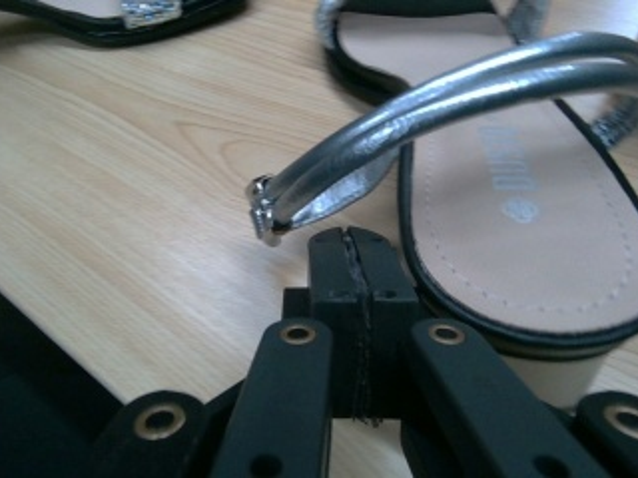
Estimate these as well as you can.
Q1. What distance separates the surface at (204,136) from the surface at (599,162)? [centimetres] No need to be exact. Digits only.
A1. 15

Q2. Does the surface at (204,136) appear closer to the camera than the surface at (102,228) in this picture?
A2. no

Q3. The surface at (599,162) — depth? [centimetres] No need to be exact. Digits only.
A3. 12

